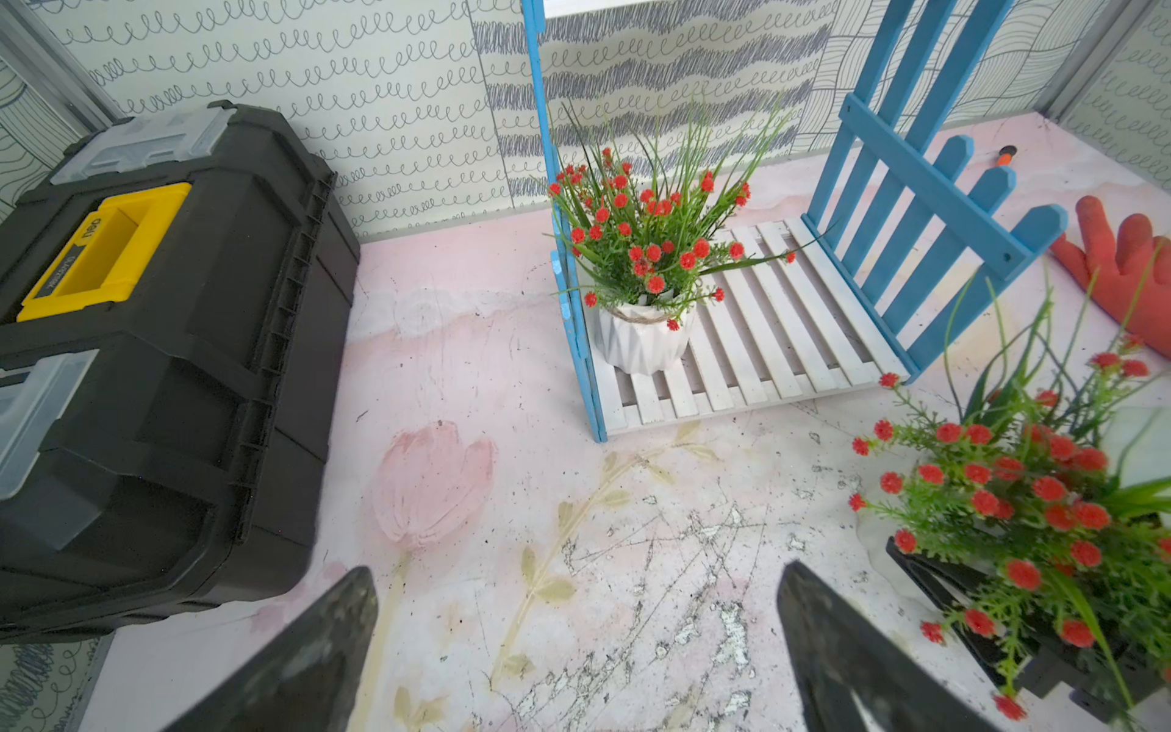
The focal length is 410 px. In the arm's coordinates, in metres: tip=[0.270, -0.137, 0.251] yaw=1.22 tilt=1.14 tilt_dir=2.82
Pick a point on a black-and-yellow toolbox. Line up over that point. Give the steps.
Black-and-yellow toolbox: pixel (159, 354)
Where the gripper would land: (606, 663)
Offset right in the image ≈ -0.253 m
Offset up in the image ≈ 0.133 m
Image right, in the arm's axes = (cos(yaw), sin(yaw)) = (cos(1.22), sin(1.22)) = (0.344, 0.939)
Image up, in the arm's axes = (-sin(yaw), cos(yaw)) = (-0.939, 0.344)
Move = offset right × image right + offset up × image up = -0.253 × (0.344, 0.939) + 0.133 × (-0.939, 0.344) = (-0.212, -0.192) m
Goal = tip + move = (0.270, -0.137) + (-0.212, -0.192) = (0.058, -0.329) m
Length of the move = √((-0.212)² + (-0.192)²) = 0.286 m
Lined up to begin with (within 0.02 m)? 0.286 ≥ 0.02, so no
